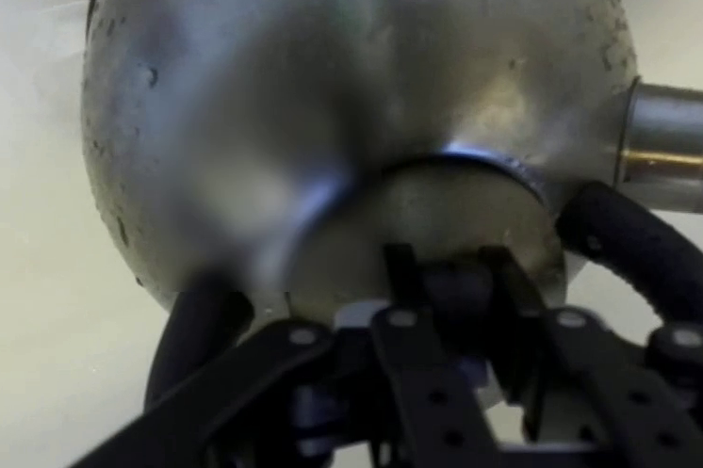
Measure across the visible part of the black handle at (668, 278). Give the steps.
Physical size ≈ 1.6 cm
Opposite edges: (649, 304), (695, 245)
Size in pixels = sqrt((695 - 649)^2 + (304 - 245)^2) = 75 px
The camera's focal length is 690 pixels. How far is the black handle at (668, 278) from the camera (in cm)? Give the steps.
Distance from the camera = focal length * physical size / size in pixels = 690 * 1.6 / 75 = 14.7 cm
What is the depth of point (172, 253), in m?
0.167
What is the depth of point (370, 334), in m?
0.127
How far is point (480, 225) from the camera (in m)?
0.151
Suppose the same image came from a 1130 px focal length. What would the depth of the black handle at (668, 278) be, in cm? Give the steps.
Distance from the camera = focal length * physical size / size in pixels = 1130 * 1.6 / 75 = 24.1 cm
